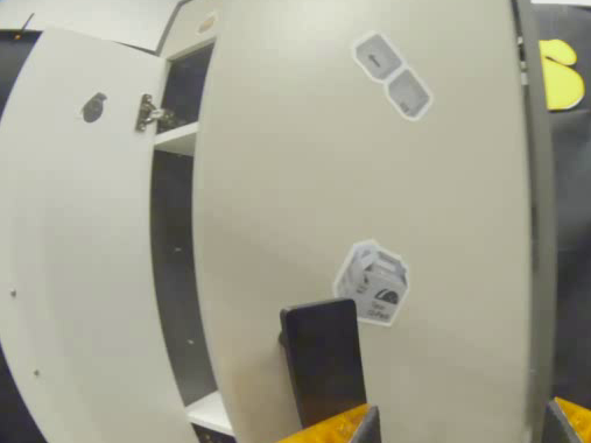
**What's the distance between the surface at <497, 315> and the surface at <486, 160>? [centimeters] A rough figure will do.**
Roughly 14 centimeters.

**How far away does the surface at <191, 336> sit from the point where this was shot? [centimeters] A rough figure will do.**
Depth: 56 centimeters.

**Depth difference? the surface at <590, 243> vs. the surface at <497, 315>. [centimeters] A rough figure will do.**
That's about 39 centimeters.

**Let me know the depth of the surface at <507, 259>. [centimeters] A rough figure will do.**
That's 25 centimeters.

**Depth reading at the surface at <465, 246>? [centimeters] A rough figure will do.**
25 centimeters or so.

